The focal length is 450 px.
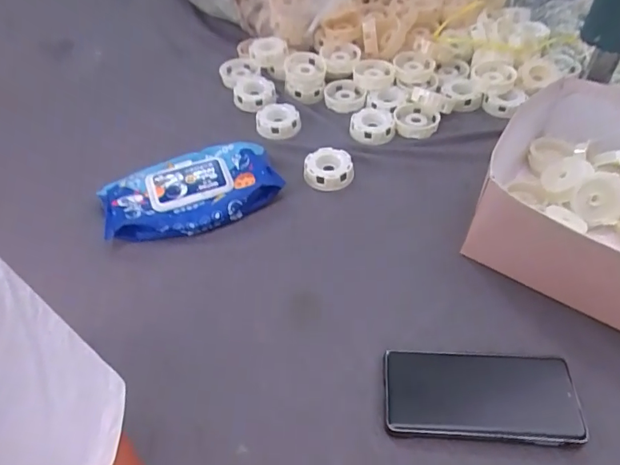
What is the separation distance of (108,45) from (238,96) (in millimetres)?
299

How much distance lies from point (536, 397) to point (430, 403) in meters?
0.087

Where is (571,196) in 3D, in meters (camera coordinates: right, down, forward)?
(0.293, -0.041, 0.497)

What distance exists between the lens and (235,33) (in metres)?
0.787

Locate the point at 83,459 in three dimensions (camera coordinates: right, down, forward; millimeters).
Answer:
(-122, 123, 251)

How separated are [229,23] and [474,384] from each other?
69.1 cm

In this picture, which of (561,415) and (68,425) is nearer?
(68,425)

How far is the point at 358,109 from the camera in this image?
2.152 ft

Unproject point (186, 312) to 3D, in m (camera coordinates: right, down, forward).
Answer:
(-0.121, 0.079, 0.453)

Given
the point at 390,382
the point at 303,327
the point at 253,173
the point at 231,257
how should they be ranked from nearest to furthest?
the point at 390,382 < the point at 303,327 < the point at 231,257 < the point at 253,173

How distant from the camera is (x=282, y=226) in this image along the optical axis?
525 mm

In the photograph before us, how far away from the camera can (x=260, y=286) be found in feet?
1.543

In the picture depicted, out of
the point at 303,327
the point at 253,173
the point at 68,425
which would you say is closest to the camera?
the point at 68,425

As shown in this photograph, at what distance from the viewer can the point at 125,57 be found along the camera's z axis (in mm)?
793

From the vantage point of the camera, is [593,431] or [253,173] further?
[253,173]

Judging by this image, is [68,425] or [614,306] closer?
[68,425]

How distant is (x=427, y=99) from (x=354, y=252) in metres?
0.278

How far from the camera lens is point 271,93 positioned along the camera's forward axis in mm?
666

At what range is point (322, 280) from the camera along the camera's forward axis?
469mm

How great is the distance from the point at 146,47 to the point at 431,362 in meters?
0.689

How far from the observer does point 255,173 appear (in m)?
0.551

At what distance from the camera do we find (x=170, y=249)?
50.5 centimetres

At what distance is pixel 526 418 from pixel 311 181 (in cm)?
34.0
